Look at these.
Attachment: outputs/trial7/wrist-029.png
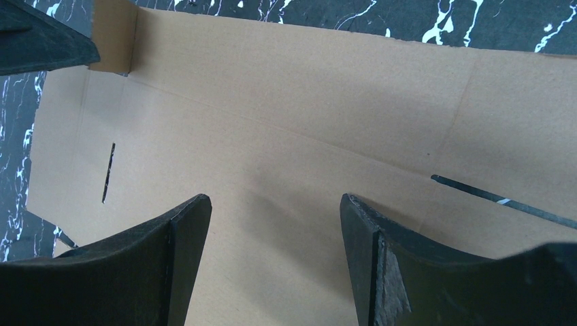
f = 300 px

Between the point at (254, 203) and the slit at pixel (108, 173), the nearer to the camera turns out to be the point at (254, 203).
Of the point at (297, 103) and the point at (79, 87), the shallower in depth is the point at (297, 103).
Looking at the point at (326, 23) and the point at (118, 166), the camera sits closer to the point at (326, 23).
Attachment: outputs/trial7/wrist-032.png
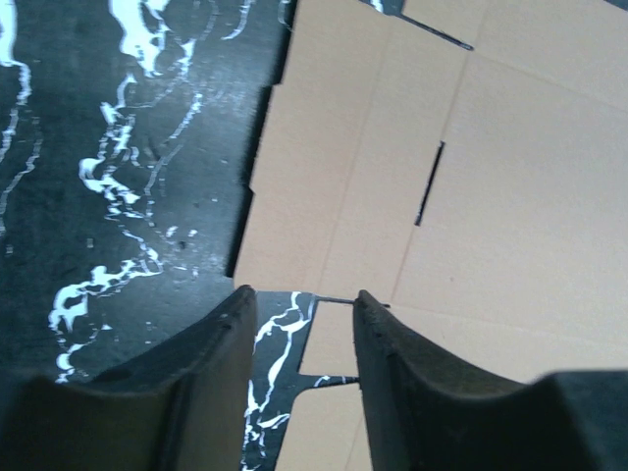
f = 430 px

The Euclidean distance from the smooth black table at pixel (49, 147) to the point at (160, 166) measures 5.1 centimeters.
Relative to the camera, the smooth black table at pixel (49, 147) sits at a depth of 19.9 centimeters.
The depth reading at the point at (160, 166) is 22.2 centimeters.
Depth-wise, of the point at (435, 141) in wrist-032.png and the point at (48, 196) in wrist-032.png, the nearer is the point at (48, 196) in wrist-032.png.
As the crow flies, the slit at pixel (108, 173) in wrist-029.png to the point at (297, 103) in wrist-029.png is 20.6 centimeters.
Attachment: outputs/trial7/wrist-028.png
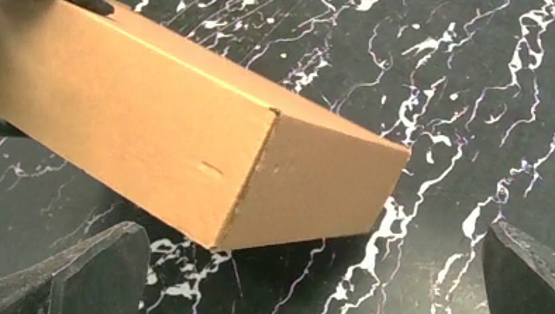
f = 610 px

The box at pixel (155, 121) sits 26.4 centimeters from the camera.
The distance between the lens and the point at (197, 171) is 25.9 centimeters.
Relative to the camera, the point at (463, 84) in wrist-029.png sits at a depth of 12.7 centimeters.
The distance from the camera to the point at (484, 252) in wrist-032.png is 33.6 centimeters.
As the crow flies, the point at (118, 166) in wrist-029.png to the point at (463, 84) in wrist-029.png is 26.8 centimeters.
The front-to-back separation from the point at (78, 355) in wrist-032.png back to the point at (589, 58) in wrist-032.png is 9.5 centimeters.
